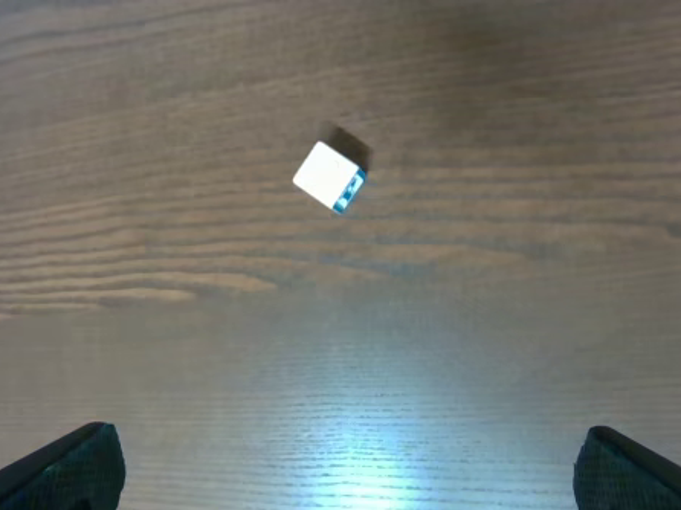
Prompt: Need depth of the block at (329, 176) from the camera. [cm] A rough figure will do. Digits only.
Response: 30

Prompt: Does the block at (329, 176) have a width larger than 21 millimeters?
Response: yes

